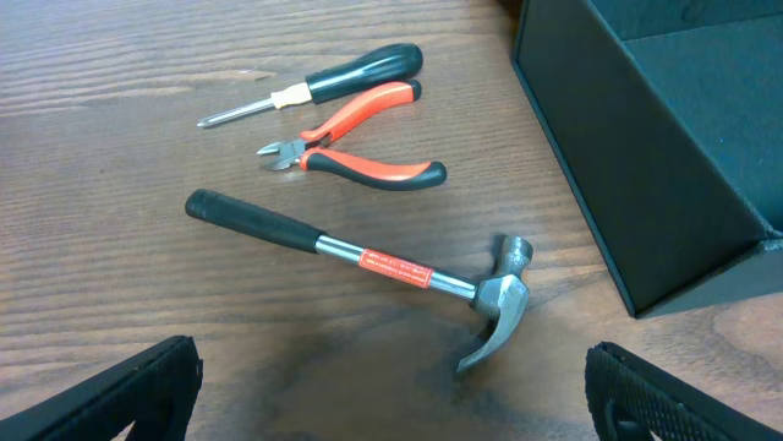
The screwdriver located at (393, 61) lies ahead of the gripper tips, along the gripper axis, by 8 inches.
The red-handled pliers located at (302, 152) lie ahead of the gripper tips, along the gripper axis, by 6 inches.
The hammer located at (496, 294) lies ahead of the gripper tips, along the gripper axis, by 3 inches.
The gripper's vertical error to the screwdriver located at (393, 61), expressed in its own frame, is 2 inches up.
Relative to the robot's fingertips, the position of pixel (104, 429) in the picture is lower.
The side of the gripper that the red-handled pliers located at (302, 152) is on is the left.
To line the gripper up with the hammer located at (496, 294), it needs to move 2 inches right.
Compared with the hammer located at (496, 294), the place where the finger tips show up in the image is lower.
